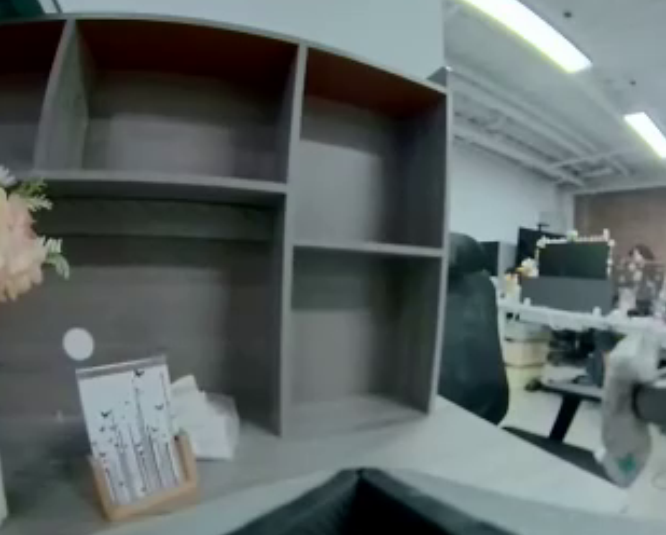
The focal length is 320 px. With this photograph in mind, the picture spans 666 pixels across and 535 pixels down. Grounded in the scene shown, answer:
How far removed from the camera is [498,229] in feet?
12.627

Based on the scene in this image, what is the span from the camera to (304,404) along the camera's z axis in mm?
529

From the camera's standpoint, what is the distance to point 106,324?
0.431m

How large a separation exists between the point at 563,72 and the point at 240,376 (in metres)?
3.163

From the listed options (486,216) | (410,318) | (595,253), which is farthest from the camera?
(486,216)

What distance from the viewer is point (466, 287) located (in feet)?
3.487

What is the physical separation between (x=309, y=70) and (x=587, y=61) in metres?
2.217

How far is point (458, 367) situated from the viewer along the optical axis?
3.081ft

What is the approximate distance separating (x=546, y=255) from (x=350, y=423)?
96.25 inches

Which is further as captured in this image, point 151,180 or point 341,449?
point 341,449

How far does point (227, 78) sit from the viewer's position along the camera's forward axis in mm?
483

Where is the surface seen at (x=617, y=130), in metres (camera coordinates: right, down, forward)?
(3.092, -1.617, 2.807)

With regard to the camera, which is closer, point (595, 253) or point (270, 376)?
point (270, 376)

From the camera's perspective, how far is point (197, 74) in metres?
0.468

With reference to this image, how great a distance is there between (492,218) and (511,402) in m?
2.388

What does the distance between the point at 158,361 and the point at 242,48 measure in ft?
1.372

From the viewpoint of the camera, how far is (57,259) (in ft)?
0.822

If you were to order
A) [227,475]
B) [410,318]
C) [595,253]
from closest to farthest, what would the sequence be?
[227,475], [410,318], [595,253]

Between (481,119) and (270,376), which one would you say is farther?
(481,119)

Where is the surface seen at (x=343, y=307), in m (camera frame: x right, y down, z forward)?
(0.019, 0.070, 0.572)

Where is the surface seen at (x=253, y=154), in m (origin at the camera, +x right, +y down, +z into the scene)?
(-0.127, -0.183, 0.510)

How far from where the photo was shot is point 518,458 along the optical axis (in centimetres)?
34.7

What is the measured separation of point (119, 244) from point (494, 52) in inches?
116.06
